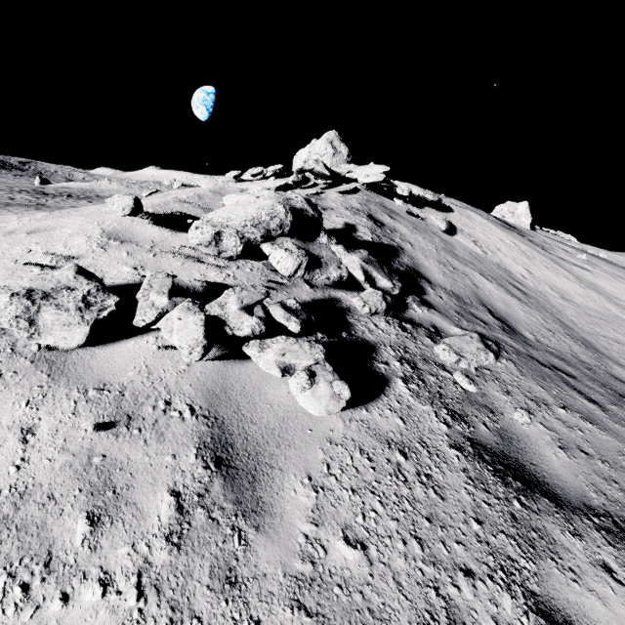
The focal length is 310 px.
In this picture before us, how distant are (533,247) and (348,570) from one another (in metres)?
16.1

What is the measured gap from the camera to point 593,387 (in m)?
4.86

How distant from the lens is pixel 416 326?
444 cm

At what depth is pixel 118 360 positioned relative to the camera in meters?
2.65

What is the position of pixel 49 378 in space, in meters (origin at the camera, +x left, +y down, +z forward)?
(2.02, 0.51, 2.40)

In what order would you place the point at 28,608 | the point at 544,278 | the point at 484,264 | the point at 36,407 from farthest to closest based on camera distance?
the point at 544,278
the point at 484,264
the point at 36,407
the point at 28,608

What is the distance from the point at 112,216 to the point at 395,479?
17.6 feet

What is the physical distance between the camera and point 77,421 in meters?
2.18

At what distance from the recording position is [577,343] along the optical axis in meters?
6.57

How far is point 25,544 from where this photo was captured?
1615 millimetres

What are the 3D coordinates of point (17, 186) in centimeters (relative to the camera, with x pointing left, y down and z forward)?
(3545, -1518, 3750)

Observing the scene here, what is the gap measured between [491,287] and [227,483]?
729cm

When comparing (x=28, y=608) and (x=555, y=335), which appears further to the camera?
(x=555, y=335)

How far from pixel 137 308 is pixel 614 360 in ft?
29.5

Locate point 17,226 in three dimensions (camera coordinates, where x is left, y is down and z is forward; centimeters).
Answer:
(462, -135, 489)

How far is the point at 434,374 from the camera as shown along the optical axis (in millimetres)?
3613

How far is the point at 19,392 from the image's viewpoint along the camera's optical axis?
227 cm

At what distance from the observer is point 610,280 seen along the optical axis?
13.4 m

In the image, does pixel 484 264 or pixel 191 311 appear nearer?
pixel 191 311

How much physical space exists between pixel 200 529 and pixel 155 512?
0.94 feet

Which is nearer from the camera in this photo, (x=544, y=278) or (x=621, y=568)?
(x=621, y=568)

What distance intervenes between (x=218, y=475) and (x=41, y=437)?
1.18 meters

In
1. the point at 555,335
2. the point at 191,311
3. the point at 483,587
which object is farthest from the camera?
the point at 555,335
